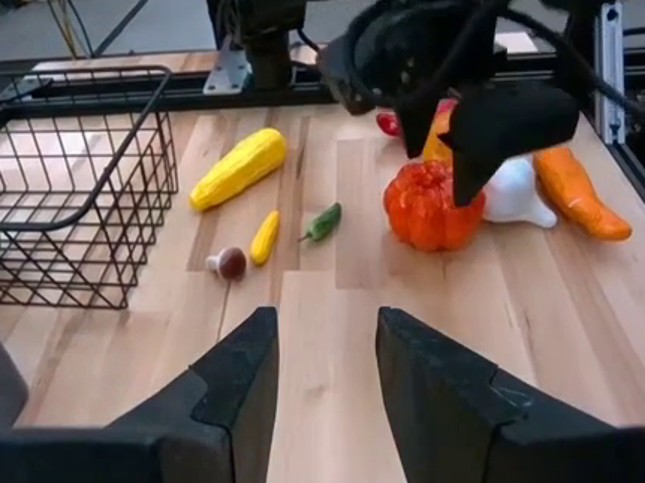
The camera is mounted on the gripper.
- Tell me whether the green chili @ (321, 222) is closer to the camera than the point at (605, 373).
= Nope
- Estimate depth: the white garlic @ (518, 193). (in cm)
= 41.4
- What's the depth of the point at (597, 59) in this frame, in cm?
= 53.1
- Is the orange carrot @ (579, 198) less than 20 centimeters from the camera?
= Nope
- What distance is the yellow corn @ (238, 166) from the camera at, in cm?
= 47.5
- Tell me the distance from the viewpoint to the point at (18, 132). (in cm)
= 59.2
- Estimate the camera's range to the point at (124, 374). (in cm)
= 34.5
